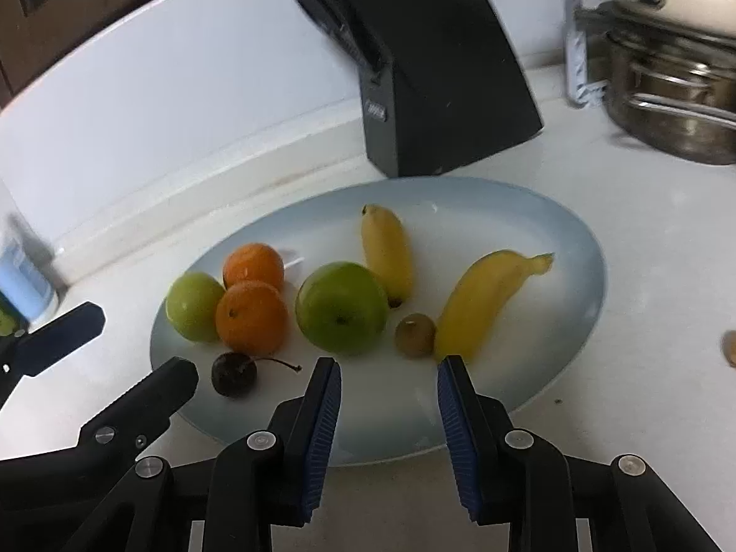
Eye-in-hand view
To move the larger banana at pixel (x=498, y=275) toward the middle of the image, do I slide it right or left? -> Left
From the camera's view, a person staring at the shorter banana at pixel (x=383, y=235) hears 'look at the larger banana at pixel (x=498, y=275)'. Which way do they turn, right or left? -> Right
